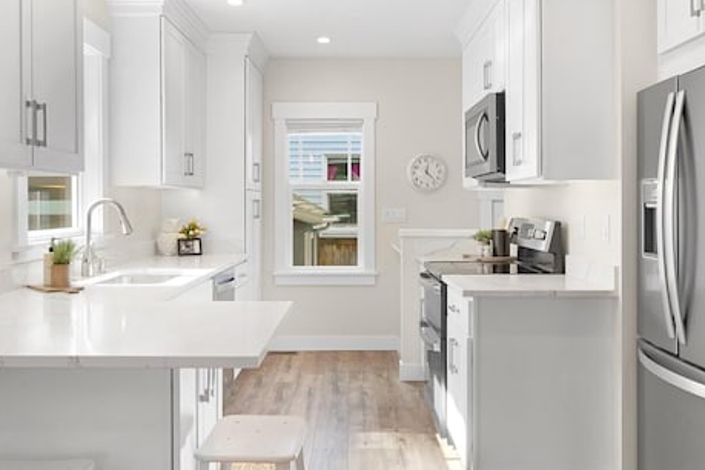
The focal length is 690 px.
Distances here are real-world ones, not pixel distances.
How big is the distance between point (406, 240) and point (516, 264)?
3.55 feet

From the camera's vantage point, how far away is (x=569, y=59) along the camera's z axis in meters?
2.93

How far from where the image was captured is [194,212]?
5.10 m

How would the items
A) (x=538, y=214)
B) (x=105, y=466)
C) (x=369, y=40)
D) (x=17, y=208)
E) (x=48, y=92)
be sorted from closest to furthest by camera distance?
(x=105, y=466), (x=48, y=92), (x=17, y=208), (x=538, y=214), (x=369, y=40)

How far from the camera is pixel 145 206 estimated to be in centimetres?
462

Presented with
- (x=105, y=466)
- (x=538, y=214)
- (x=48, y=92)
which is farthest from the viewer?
(x=538, y=214)

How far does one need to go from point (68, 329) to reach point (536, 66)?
7.01 feet

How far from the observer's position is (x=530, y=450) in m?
2.97

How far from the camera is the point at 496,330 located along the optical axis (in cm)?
294

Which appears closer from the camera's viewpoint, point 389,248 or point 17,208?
point 17,208

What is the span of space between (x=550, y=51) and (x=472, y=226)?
3237mm

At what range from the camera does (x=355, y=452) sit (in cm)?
357

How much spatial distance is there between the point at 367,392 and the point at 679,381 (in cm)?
259

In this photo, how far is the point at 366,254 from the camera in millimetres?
6072

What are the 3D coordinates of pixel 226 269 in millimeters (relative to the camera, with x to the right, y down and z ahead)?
(-764, 208, 4202)

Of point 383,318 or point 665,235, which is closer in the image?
point 665,235

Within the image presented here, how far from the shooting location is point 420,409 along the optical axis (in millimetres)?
4361

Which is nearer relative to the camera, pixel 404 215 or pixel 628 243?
pixel 628 243

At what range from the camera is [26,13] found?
2.09 metres

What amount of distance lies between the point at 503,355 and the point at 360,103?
3.50 m

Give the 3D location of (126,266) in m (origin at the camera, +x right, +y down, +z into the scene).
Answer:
(-1.28, 0.18, 3.91)

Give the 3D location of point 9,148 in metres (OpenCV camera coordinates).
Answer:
(-0.99, -0.25, 1.99)

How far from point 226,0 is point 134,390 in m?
3.01
